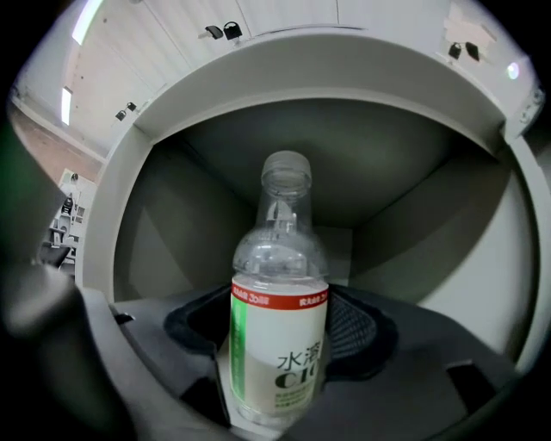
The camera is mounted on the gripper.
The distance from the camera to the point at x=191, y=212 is 15.3 centimeters.
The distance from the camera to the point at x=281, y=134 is 9.8 centimeters.
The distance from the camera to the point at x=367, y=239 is 26.2 centimeters.
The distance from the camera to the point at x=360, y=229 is 31.2 centimeters.
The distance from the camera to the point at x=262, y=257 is 6.7 centimeters.
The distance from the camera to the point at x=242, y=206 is 28.0 centimeters.
